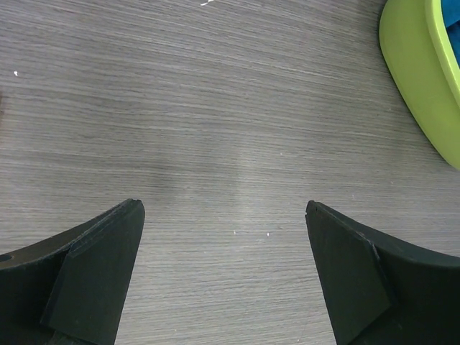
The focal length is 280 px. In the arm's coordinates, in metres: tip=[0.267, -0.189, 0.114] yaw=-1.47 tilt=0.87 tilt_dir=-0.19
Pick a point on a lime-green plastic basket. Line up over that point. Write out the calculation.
Lime-green plastic basket: at (415, 47)
Going straight down, the gripper lands at: (187, 189)
Offset right in the image ≈ 0.185 m
Offset up in the image ≈ 0.124 m
Image right, in the arm's axes = (cos(yaw), sin(yaw)) = (cos(-1.47), sin(-1.47)) = (0.101, -0.995)
Image up, in the arm's axes = (-sin(yaw), cos(yaw)) = (0.995, 0.101)
Move = offset right × image right + offset up × image up = 0.185 × (0.101, -0.995) + 0.124 × (0.995, 0.101) = (0.142, -0.172) m
Target = tip + move = (0.267, -0.189) + (0.142, -0.172) = (0.409, -0.361) m
Length of the move = √(0.142² + (-0.172)²) = 0.223 m
Lined up to begin with (within 0.02 m)? 0.223 ≥ 0.02, so no
